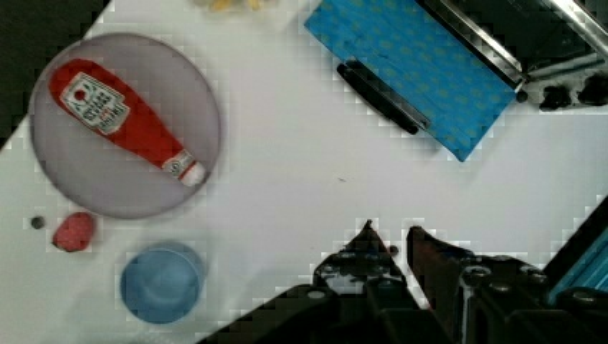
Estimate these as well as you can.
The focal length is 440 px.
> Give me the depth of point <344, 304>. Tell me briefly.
Roughly 11.2 centimetres.
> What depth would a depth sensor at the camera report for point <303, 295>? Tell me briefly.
Roughly 10.7 centimetres.
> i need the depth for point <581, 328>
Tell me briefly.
It's about 8.3 centimetres away.
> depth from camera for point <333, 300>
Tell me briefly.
11.0 centimetres or so.
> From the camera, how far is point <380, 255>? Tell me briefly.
Roughly 14.2 centimetres from the viewpoint.
